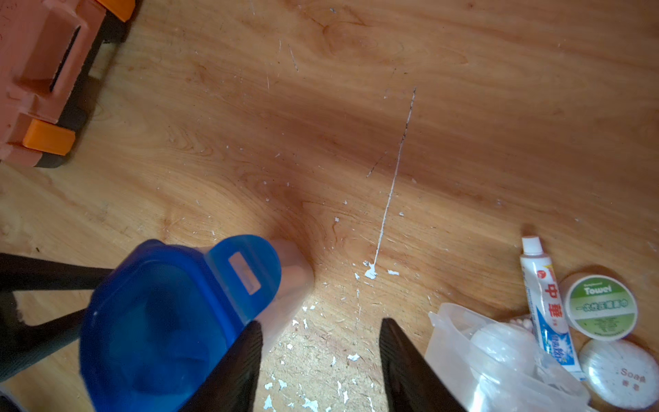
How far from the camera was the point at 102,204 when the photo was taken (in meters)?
0.306

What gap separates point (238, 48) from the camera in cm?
28.1

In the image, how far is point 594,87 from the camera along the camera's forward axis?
0.199 meters

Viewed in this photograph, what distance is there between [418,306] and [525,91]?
0.207m

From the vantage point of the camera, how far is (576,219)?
0.633 feet

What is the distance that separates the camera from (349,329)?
0.224 meters

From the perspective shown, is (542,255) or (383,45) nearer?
(542,255)

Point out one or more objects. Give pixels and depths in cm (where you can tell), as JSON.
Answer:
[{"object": "tin", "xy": [602, 306]}, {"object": "tube", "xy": [547, 306], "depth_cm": 17.9}, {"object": "soap", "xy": [619, 373]}]

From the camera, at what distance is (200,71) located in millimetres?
290

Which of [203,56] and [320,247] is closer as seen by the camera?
[320,247]

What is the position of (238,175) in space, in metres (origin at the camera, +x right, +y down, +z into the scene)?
(-0.096, -0.027, 0.265)

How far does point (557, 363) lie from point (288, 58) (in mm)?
361

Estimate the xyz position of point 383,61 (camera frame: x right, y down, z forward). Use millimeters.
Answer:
(65, -136, 241)

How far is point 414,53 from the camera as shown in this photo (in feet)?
0.770

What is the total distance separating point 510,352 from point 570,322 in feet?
0.170

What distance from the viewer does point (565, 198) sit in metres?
0.196

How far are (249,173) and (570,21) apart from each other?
334mm

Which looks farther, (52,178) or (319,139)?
(52,178)
